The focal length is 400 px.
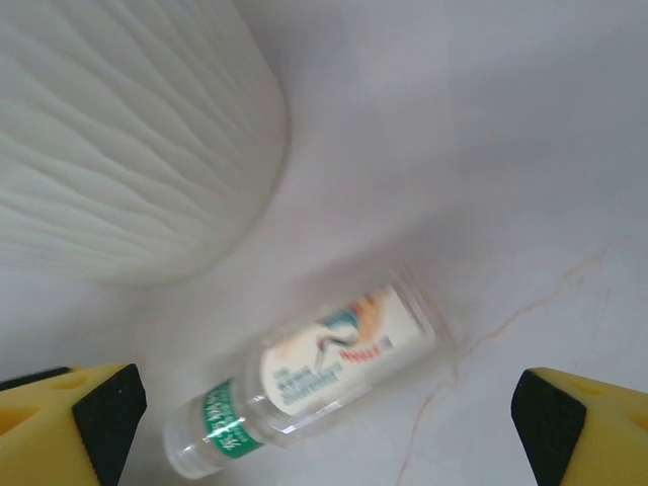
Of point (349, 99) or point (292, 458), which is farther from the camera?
point (349, 99)

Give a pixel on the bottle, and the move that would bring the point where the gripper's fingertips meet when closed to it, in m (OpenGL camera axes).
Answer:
(324, 370), offset (0.000, -0.024, -0.085)

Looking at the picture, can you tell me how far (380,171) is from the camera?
260 millimetres

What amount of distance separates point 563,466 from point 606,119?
21.5 cm

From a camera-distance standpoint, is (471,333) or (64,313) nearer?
(471,333)

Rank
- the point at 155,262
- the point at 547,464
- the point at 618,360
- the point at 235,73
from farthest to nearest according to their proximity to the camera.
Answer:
the point at 155,262 → the point at 235,73 → the point at 618,360 → the point at 547,464

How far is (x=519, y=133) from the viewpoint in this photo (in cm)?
23.6

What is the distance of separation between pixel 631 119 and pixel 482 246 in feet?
0.347

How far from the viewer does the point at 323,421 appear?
22.8 centimetres

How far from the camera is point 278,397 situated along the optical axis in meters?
0.181

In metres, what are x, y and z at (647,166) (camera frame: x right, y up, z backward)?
(0.172, 0.040, -0.208)

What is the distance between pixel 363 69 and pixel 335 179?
0.088 m

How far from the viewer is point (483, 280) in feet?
0.721

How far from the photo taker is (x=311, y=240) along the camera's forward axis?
26.3cm

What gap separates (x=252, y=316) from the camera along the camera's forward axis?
0.263 metres

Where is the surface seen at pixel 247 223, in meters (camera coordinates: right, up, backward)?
(-0.051, 0.014, -0.274)

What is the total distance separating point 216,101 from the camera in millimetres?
208

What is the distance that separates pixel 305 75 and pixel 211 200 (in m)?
0.138
